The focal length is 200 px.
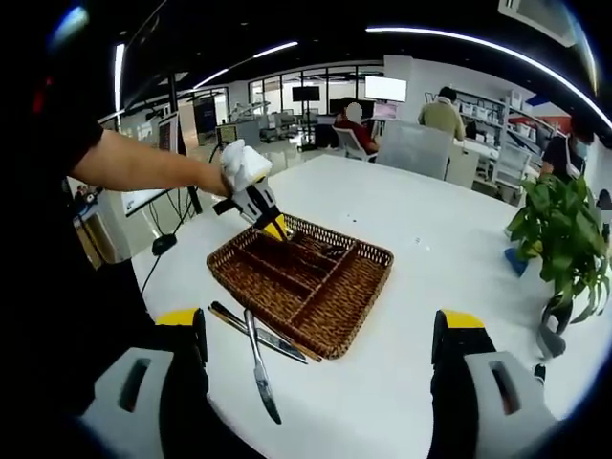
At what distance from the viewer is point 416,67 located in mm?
3592

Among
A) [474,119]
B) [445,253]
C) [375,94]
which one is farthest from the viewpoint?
[474,119]

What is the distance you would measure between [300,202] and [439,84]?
530.3cm

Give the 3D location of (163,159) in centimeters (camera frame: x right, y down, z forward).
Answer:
(-27.5, -11.3, 27.1)

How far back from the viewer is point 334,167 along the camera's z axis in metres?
1.045

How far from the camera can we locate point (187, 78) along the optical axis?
443.8 cm

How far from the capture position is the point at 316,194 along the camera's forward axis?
78.0 centimetres

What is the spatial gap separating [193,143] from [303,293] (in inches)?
292.80

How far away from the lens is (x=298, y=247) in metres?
0.467

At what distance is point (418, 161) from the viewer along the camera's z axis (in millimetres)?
1046

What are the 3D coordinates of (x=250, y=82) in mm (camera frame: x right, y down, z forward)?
(-2467, -5083, 5759)

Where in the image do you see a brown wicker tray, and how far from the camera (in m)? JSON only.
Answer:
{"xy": [330, 316], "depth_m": 0.350}

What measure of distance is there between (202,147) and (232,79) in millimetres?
2766

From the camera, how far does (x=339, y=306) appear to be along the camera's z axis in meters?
0.367

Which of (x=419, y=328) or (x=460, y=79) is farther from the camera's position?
(x=460, y=79)

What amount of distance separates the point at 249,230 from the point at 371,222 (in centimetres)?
36.5

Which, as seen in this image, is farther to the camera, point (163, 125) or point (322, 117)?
point (322, 117)

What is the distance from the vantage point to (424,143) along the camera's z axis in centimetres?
100.7
